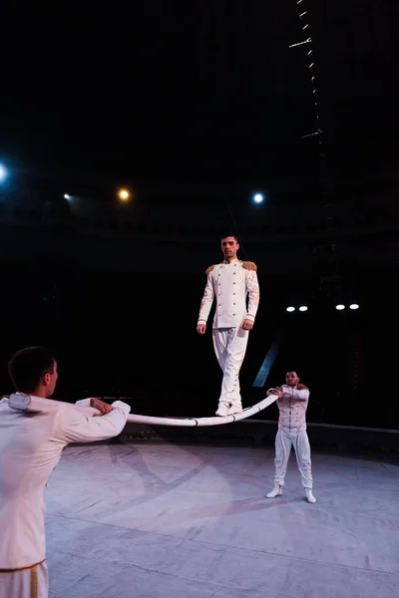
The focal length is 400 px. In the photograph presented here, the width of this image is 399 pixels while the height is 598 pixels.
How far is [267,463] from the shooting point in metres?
9.78

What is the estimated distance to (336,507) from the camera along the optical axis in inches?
267

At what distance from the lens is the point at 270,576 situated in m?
4.43

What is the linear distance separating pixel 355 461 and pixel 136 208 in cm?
1216

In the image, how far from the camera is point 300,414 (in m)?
7.63

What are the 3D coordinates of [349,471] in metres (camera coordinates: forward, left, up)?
(9.10, -3.45, -3.98)

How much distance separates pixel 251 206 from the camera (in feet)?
55.1

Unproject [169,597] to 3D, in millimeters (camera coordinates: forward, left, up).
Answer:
(4008, 308, -3023)

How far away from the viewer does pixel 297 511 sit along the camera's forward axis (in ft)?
21.6

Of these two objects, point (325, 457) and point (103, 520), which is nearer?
point (103, 520)

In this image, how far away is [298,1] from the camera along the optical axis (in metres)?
7.00

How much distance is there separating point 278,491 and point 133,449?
16.7 ft

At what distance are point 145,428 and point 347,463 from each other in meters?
6.10

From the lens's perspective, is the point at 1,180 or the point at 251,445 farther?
the point at 1,180

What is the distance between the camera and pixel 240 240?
16688 mm

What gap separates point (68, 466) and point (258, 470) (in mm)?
4436

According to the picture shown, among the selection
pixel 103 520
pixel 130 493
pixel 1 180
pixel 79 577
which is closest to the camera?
pixel 79 577

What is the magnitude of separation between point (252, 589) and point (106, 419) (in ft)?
10.2

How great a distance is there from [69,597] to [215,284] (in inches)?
152

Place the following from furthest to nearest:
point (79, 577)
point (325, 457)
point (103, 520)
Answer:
point (325, 457), point (103, 520), point (79, 577)

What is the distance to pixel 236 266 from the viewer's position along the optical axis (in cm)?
544

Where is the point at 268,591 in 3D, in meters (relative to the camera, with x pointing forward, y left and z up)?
(4.11, -0.72, -3.04)

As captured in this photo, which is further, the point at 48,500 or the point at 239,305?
the point at 48,500
